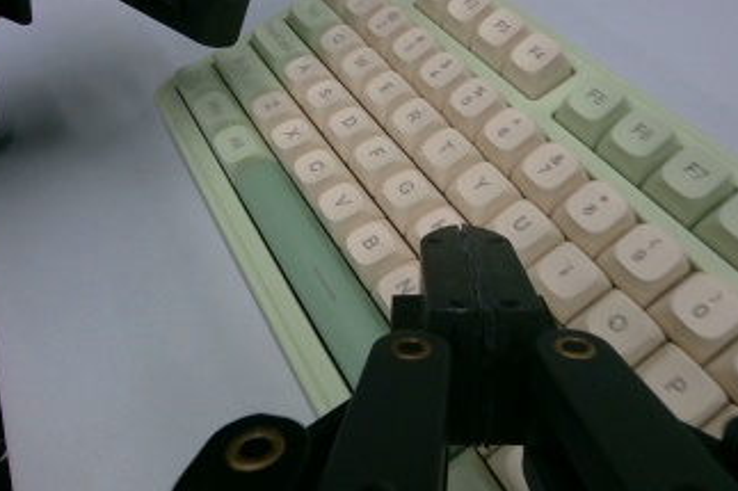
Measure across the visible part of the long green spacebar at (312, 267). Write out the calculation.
True size ≈ 1.8 cm
Opposite edges: (289, 282), (339, 251)
Apparent size = √((339 - 289)² + (282 - 251)²) = 59 px
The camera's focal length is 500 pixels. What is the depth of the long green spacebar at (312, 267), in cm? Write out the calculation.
Depth = focal length × true size / apparent size = 500 × 1.8 / 59 = 15.3 cm
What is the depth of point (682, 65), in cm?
20.9
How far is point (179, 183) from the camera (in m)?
0.215
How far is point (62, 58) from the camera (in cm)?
27.9
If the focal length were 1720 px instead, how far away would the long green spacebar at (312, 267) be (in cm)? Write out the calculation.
Depth = focal length × true size / apparent size = 1720 × 1.8 / 59 = 52.5 cm
